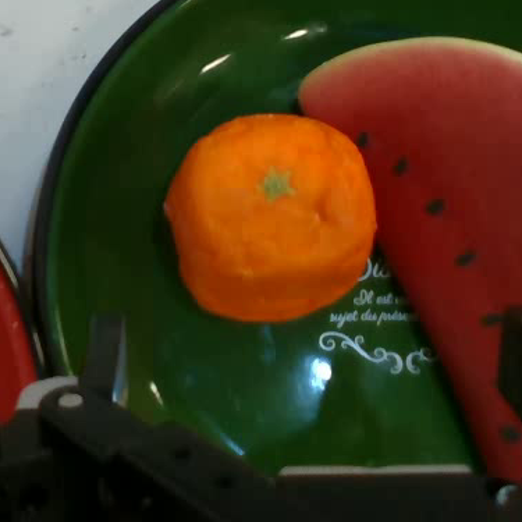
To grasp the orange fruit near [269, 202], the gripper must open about 2.4 in.
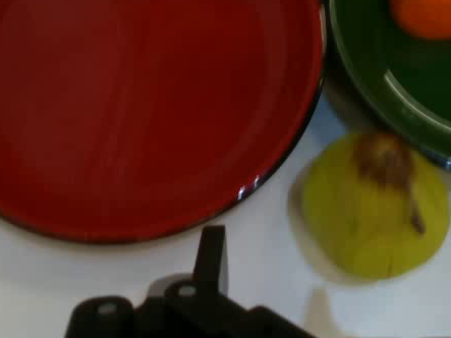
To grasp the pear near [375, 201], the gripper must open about 2.8 in.
